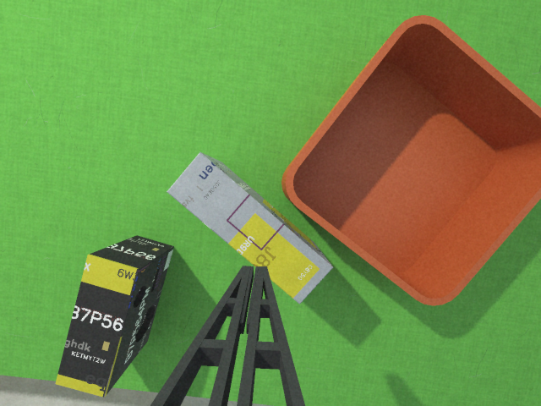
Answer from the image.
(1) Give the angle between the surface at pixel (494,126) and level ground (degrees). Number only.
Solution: 90
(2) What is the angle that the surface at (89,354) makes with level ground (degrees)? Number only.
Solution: 0
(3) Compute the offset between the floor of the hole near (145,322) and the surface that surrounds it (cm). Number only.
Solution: 0.7
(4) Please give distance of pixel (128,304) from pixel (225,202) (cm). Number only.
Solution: 11.5
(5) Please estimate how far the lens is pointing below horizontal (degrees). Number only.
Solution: 85
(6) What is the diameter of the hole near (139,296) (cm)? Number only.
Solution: 1.9
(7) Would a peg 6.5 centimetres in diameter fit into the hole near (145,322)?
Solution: no
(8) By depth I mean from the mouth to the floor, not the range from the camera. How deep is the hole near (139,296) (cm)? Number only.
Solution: 0.5
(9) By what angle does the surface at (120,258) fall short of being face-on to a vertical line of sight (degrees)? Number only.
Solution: 90
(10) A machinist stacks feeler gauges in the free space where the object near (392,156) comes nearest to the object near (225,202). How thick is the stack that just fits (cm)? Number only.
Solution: 1.6
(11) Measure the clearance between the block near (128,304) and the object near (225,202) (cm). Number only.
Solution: 6.4
